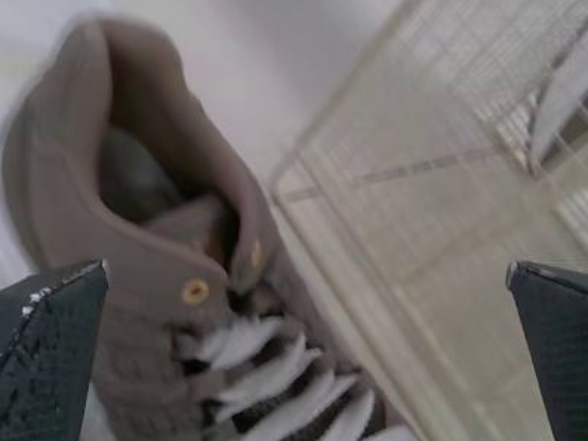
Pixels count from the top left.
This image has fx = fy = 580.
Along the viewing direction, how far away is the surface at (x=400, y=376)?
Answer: That's 301 mm.
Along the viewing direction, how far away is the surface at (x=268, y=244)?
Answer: That's 200 mm.
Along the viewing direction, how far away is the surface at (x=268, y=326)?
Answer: That's 194 mm.
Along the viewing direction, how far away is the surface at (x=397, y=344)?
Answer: That's 314 mm.
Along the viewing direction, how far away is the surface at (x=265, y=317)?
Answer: That's 196 mm.
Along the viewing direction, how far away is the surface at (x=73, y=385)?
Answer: That's 82 mm.
